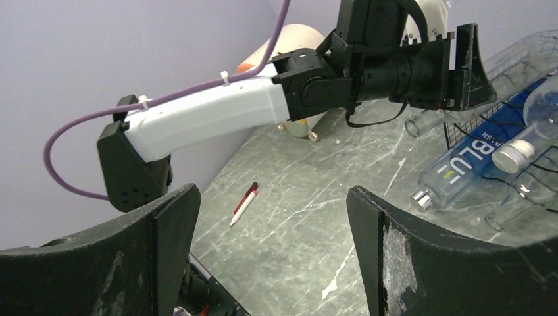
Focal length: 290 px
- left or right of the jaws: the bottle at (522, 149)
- Right.
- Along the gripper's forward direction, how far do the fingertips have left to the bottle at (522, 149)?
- Around 5.5 inches.
